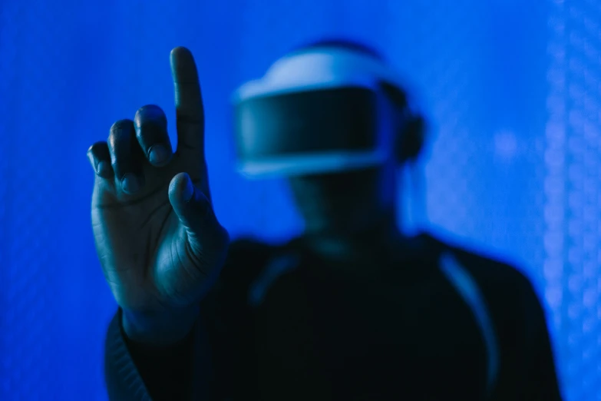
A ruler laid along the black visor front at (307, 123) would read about 6.3 inches.
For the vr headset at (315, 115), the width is 7.8 inches.
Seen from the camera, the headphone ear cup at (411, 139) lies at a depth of 33.5 inches.
